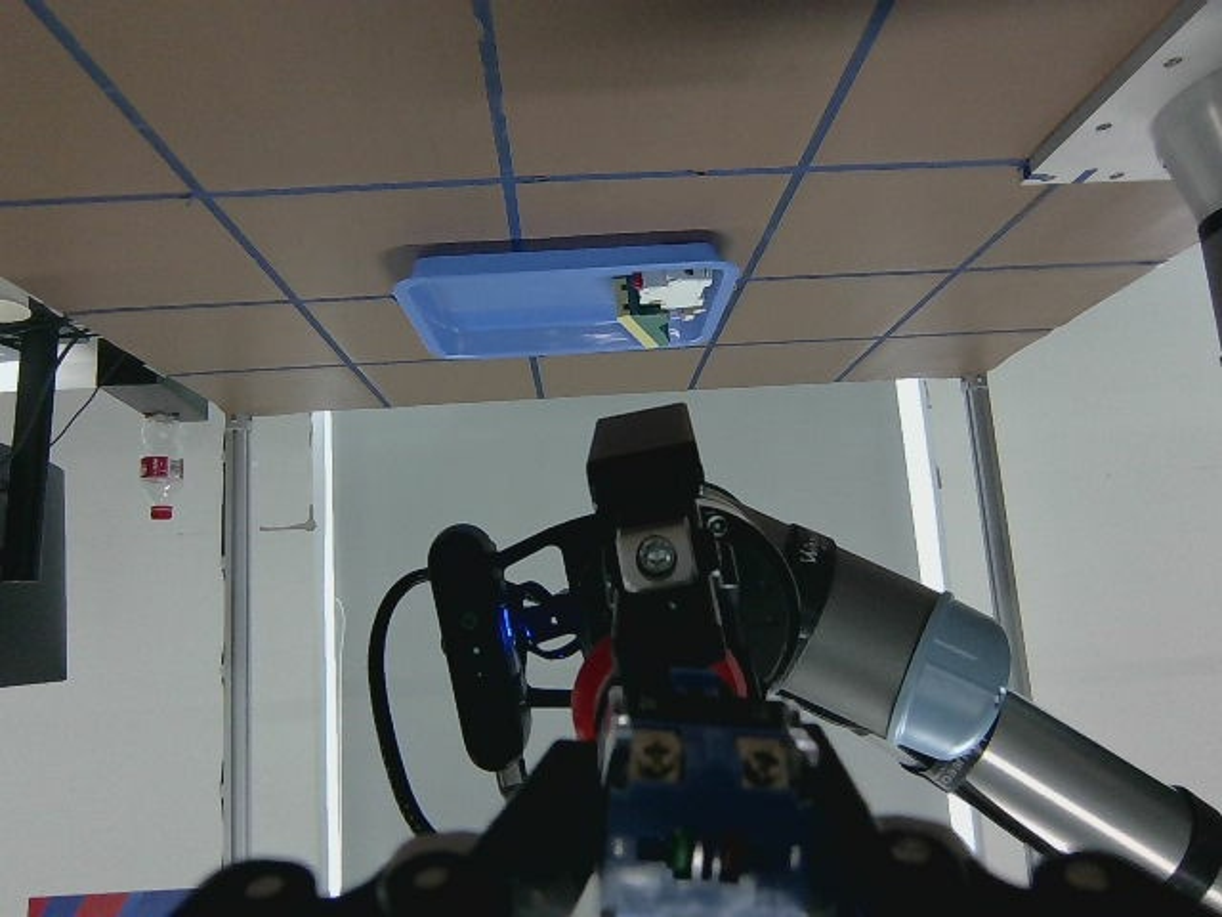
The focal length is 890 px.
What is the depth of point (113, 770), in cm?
236.2
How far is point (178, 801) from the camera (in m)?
2.35
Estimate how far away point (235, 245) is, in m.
0.79
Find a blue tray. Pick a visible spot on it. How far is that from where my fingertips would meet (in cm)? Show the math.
Where the fingertips would meet: pixel (680, 778), depth: about 16.0 cm
Blue tray: pixel (516, 304), depth: about 97.9 cm
Ahead = object depth - fingertip depth = 97.9 - 16.0 = 81.9 cm
Right of the fingertips: about -12.0 cm
Down from the fingertips: about -22.7 cm
Total distance = sqrt(ahead^2 + right^2 + down^2) = sqrt(81.9^2 + (-12.0)^2 + (-22.7)^2) = 85.8 cm
